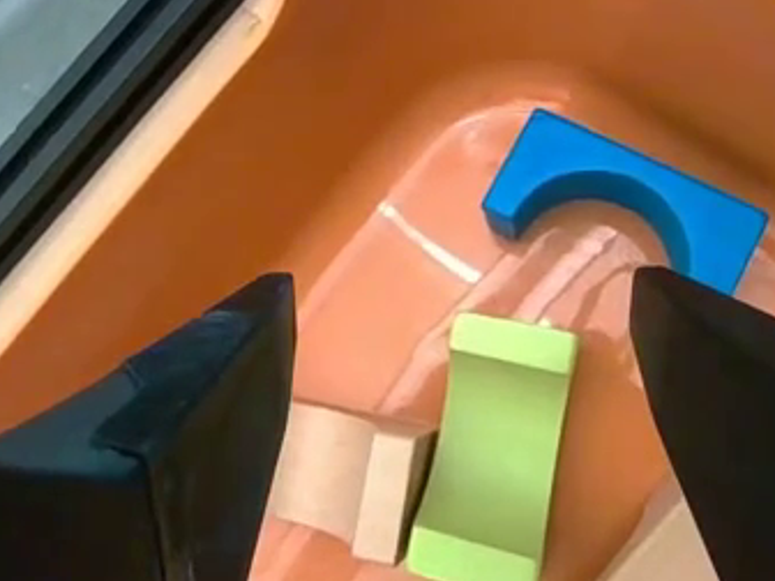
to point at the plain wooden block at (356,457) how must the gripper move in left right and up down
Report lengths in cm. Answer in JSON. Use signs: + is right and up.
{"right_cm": -1.9, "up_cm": -6.7}
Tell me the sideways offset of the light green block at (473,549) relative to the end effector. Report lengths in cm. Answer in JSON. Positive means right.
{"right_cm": 0.8}
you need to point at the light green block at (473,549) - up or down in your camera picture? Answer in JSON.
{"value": "down"}
